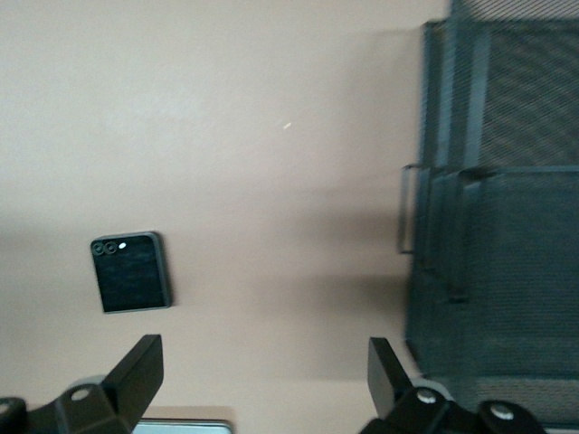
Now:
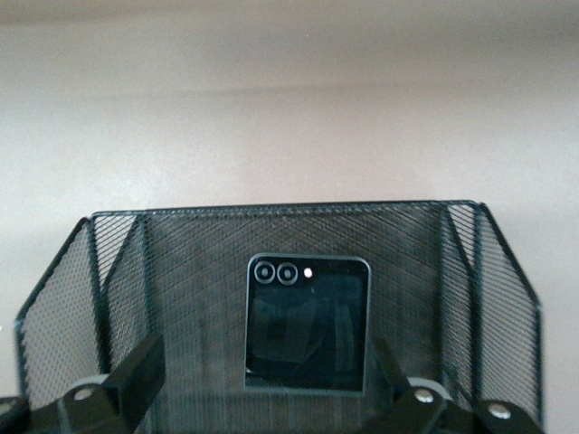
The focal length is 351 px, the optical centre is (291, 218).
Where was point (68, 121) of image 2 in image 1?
out of view
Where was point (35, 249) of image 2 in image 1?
[321, 58]
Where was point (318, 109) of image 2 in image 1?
out of view
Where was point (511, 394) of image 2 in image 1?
out of view
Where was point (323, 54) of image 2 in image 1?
out of view
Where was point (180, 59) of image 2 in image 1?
out of view
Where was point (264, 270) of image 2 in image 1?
moved
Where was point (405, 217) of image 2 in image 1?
out of view
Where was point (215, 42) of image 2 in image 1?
out of view
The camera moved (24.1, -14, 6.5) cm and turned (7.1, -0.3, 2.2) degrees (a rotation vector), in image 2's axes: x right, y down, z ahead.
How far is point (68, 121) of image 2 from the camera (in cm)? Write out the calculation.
Same point in image 1: out of view, so can't triangulate
Estimated depth ≈ 28.7 cm
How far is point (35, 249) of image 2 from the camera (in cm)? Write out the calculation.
Same point in image 1: (321, 58)
Lens distortion: small
Without the rotation = (321, 58) rotated by (-7.1, 0.3, -2.2) degrees = (316, 107)
Disparity in x = 316 − 35 = 281 px
Pixels from centre = 316 − 291 = 25 px
Depth = (focal length × move right − pixels from centre × move ahead) / disparity = (351 × 24.1 − 25 × 6.5) / 281 = (8459.1 − 162.5) / 281 = 8296.6 / 281 = 29.5 cm
